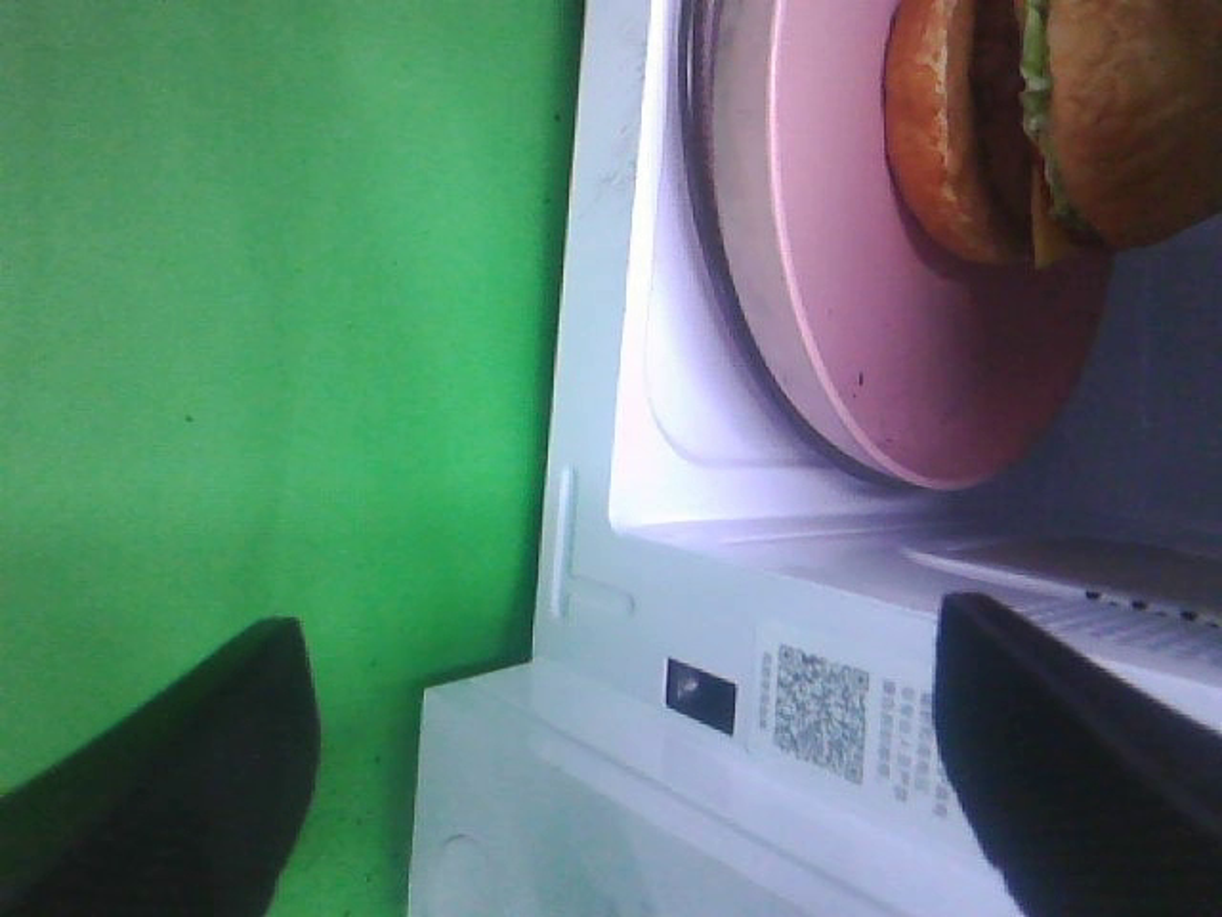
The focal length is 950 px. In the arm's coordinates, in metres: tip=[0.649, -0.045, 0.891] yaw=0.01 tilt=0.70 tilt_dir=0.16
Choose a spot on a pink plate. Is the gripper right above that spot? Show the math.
Pink plate: pixel (930, 363)
Where the gripper would land: (212, 434)
Gap right in the image ≈ 0.211 m
Gap up in the image ≈ -0.001 m
Image right, in the arm's axes = (cos(yaw), sin(yaw)) = (cos(0.01), sin(0.01)) = (1.000, 0.010)
Image up, in the arm's axes = (-sin(yaw), cos(yaw)) = (-0.010, 1.000)
Move = gap right * image right + gap up * image up = 0.211 * (1.000, 0.010) + (-0.001) * (-0.010, 1.000) = (0.211, 0.001) m
New position = tip + move = (0.649, -0.045) + (0.211, 0.001) = (0.860, -0.044) m
Distance to move = sqrt(0.211^2 + 0.001^2) = 0.211 m
Lined up (within 0.02 m)? 0.211 >= 0.02, so no
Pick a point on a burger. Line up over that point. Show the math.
Burger: pixel (1054, 125)
Where the gripper would land: (212, 434)
Gap right in the image ≈ 0.180 m
Gap up in the image ≈ 0.071 m
Image right, in the arm's axes = (cos(yaw), sin(yaw)) = (cos(0.01), sin(0.01)) = (1.000, 0.010)
Image up, in the arm's axes = (-sin(yaw), cos(yaw)) = (-0.010, 1.000)
Move = gap right * image right + gap up * image up = 0.180 * (1.000, 0.010) + 0.071 * (-0.010, 1.000) = (0.179, 0.073) m
New position = tip + move = (0.649, -0.045) + (0.179, 0.073) = (0.828, 0.028) m
Distance to move = sqrt(0.179^2 + 0.073^2) = 0.193 m
Lined up to begin with (within 0.02 m)? 0.193 >= 0.02, so no
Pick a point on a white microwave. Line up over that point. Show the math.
White microwave: pixel (715, 549)
Where the gripper would land: (212, 434)
Gap right in the image ≈ 0.091 m
Gap up in the image ≈ -0.029 m
Image right, in the arm's axes = (cos(yaw), sin(yaw)) = (cos(0.01), sin(0.01)) = (1.000, 0.010)
Image up, in the arm's axes = (-sin(yaw), cos(yaw)) = (-0.010, 1.000)
Move = gap right * image right + gap up * image up = 0.091 * (1.000, 0.010) + (-0.029) * (-0.010, 1.000) = (0.091, -0.028) m
New position = tip + move = (0.649, -0.045) + (0.091, -0.028) = (0.740, -0.073) m
Distance to move = sqrt(0.091^2 + (-0.028)^2) = 0.095 m
Lined up to begin with (within 0.02 m)? 0.095 >= 0.02, so no
